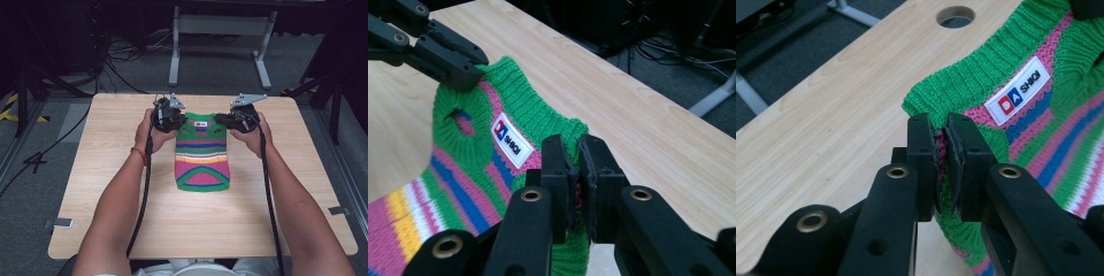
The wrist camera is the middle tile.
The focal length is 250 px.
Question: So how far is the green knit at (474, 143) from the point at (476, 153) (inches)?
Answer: 0.3 inches

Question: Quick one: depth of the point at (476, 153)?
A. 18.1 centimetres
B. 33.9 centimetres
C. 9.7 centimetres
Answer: A

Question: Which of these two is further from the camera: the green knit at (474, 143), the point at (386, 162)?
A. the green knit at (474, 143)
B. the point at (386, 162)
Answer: B

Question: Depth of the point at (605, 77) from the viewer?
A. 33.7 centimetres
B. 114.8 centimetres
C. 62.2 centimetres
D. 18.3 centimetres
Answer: A

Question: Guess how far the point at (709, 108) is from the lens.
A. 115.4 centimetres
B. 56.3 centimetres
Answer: A

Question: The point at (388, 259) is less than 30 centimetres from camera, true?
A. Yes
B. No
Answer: A

